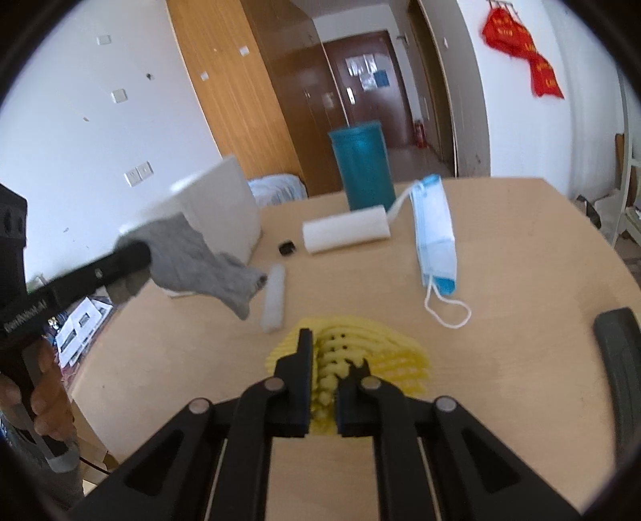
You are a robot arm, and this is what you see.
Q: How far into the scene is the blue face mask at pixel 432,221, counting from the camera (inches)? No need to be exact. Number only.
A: 10
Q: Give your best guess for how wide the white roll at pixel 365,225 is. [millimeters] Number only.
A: 44
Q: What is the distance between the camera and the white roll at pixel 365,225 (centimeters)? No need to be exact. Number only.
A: 31
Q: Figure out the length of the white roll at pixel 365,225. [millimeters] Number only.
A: 116
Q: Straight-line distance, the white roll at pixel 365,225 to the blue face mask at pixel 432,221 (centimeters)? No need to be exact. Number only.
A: 9
